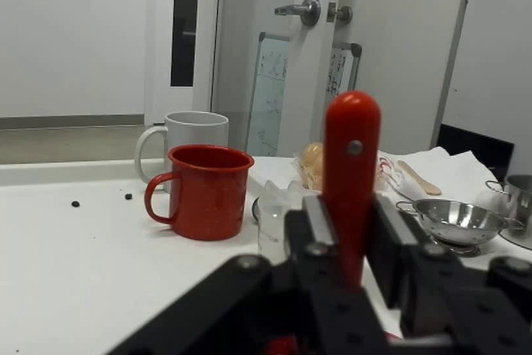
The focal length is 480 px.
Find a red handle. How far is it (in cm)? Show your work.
Position in the image: (353, 162)
Edges: (322, 185), (373, 189)
Size in the image = sqrt((373 - 322)^2 + (189 - 185)^2) = 51 px
Real size ≈ 1.7 cm
Depth = focal length * real size / size in the image = 480 * 1.7 / 51 = 16.0 cm
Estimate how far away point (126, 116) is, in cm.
335.5
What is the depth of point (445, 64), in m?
1.155
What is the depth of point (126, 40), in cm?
319.1
